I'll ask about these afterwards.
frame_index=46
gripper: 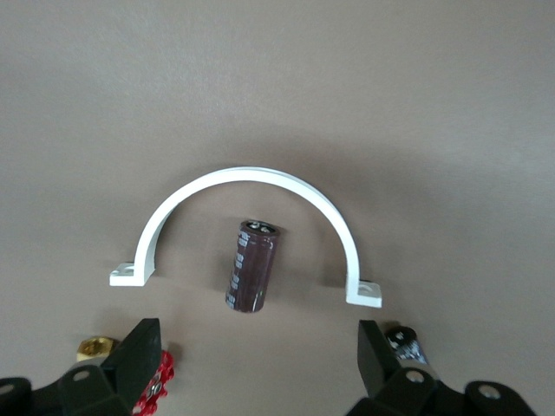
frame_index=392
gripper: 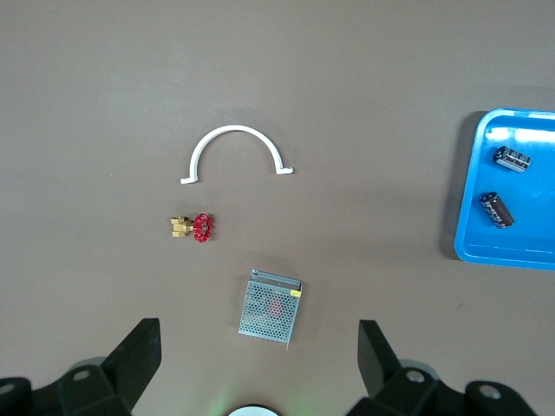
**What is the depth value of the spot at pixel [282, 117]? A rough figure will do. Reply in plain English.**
That's 59 centimetres.

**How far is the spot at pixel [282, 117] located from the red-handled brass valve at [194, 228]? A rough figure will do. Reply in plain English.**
About 25 centimetres apart.

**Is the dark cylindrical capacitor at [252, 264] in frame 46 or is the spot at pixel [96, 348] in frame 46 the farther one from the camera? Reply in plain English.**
The spot at pixel [96, 348] in frame 46 is the farther one.

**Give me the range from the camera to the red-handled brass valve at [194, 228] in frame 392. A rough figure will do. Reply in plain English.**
Estimated at 60 centimetres.

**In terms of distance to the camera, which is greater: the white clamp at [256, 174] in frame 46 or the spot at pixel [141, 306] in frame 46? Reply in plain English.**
The spot at pixel [141, 306] in frame 46 is farther.

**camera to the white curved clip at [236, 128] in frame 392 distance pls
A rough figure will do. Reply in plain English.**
58 centimetres.

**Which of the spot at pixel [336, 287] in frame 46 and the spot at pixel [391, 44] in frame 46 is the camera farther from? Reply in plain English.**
It would be the spot at pixel [336, 287] in frame 46.

